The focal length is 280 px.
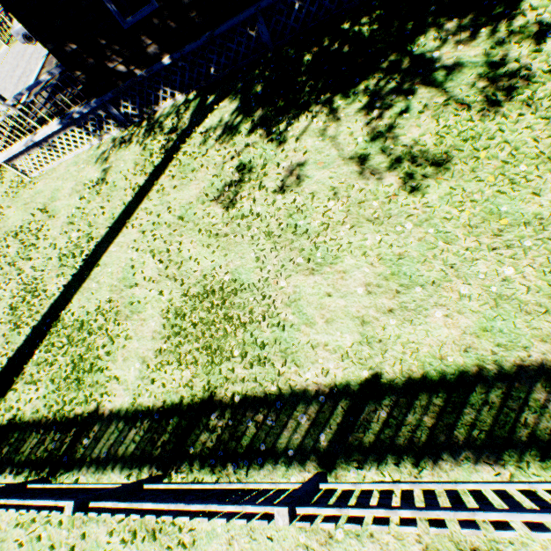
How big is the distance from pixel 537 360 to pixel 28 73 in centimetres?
2619

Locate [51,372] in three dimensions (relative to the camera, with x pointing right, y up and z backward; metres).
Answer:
(-4.87, -2.11, -6.10)

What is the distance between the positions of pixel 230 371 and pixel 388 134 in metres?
4.89

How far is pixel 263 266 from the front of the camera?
492 centimetres

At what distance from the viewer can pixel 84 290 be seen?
6731 mm

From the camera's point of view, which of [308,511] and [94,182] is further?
[94,182]

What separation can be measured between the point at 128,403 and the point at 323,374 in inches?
140

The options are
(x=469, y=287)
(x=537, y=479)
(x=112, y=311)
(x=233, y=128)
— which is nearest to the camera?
(x=537, y=479)

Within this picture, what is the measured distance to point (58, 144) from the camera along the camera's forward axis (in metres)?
9.46

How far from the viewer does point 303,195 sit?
5248 mm

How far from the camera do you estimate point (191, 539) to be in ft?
12.4

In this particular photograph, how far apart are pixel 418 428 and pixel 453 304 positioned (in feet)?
5.18

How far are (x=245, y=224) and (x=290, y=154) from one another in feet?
5.77

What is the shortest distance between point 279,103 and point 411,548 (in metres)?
7.85

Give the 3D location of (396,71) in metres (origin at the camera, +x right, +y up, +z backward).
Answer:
(2.37, 3.99, -5.51)

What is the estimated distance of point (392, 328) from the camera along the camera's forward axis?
381 cm

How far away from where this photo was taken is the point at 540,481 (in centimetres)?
255

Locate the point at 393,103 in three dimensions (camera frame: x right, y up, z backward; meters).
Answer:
(2.19, 3.19, -5.21)

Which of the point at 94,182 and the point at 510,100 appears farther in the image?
the point at 94,182

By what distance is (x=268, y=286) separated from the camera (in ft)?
15.8

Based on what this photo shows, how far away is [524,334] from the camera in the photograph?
3.25 meters

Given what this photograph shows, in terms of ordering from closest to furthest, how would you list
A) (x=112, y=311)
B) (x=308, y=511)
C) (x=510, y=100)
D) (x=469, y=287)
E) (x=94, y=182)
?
(x=308, y=511) → (x=469, y=287) → (x=510, y=100) → (x=112, y=311) → (x=94, y=182)

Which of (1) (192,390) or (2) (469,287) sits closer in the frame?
(2) (469,287)
